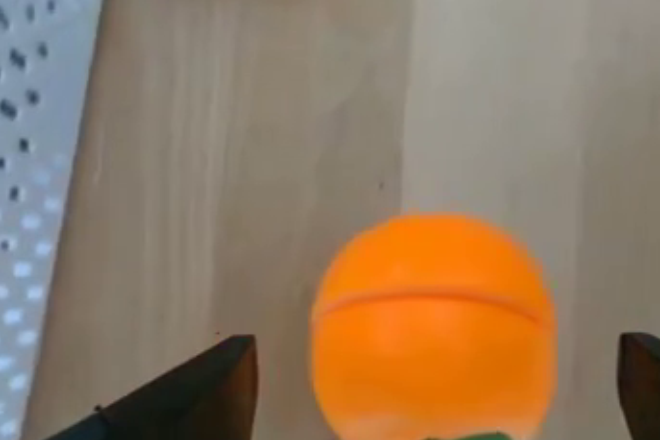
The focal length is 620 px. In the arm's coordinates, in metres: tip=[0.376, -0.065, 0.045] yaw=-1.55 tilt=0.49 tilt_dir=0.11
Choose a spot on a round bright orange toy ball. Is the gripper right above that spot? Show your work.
Round bright orange toy ball: pixel (433, 337)
Going straight down, the gripper lands at: (434, 354)
Offset right in the picture ≈ 0.000 m
Offset up in the picture ≈ 0.003 m
Picture right, in the arm's axes = (cos(yaw), sin(yaw)) = (cos(-1.55), sin(-1.55)) = (0.021, -1.000)
Picture up, in the arm's axes = (-sin(yaw), cos(yaw)) = (1.000, 0.021)
Move = offset right · picture right + offset up · picture up = 0.000 · (0.021, -1.000) + 0.003 · (1.000, 0.021) = (0.003, 0.000) m
Target = tip + move = (0.376, -0.065) + (0.003, 0.000) = (0.379, -0.065) m
Distance to move = √(0.003² + 0.000²) = 0.003 m
Lined up (within 0.02 m)? 0.003 < 0.02, so yes
